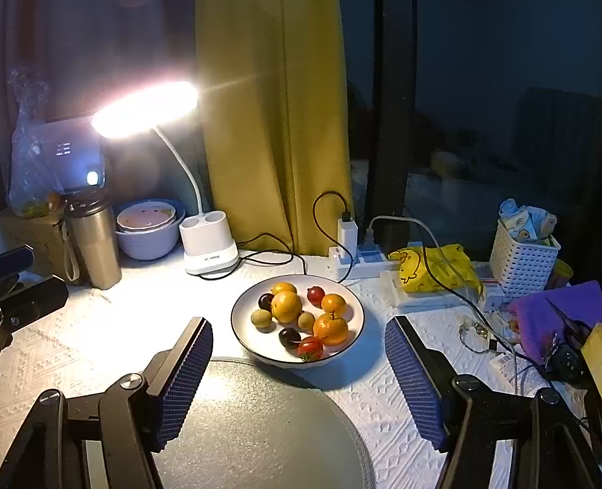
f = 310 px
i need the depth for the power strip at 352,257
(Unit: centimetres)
I'd say 51.1 centimetres.
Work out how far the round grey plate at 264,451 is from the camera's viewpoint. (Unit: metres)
0.249 metres from the camera.
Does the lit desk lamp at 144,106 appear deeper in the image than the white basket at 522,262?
no
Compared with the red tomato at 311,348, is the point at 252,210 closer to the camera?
no
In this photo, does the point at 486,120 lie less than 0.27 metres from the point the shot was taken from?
no
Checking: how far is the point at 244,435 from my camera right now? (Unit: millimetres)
266 millimetres.
